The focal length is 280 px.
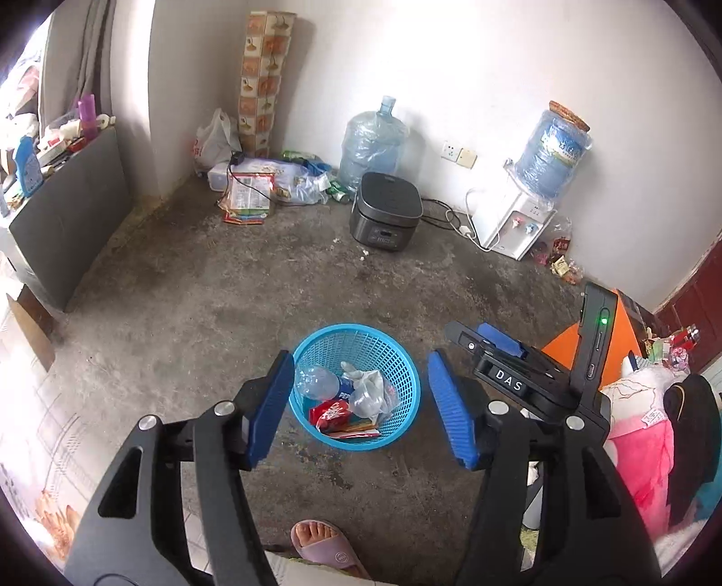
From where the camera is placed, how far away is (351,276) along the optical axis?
943 millimetres

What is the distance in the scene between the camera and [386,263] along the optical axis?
102.8cm

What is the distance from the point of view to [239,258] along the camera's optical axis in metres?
0.870

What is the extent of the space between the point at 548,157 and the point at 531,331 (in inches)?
29.58

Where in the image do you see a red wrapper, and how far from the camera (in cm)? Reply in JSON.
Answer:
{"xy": [332, 413], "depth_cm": 50.3}

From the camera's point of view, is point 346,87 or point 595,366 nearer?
point 595,366

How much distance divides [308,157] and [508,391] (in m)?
1.431

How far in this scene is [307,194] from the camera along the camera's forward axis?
1095mm

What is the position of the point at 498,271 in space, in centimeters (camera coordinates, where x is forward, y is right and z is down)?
(119.7, 63.8, -7.3)

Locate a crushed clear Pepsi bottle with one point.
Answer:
(322,383)

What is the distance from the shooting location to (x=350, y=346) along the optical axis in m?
0.601

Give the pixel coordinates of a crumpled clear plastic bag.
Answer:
[369,390]

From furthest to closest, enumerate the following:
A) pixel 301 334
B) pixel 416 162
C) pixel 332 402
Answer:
pixel 416 162 > pixel 301 334 > pixel 332 402

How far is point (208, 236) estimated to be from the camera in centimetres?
89.0

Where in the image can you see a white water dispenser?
[514, 221]

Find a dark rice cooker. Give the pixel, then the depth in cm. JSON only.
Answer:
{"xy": [386, 216], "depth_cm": 90.6}

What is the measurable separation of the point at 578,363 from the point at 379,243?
34.98 inches

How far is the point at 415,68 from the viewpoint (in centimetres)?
92.5

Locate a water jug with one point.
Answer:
(373, 144)

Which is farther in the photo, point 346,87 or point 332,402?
point 346,87

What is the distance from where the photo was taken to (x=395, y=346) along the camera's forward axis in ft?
1.832

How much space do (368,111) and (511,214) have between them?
0.785 metres

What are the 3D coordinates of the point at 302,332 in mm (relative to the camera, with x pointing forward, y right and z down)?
(764, -173, 131)
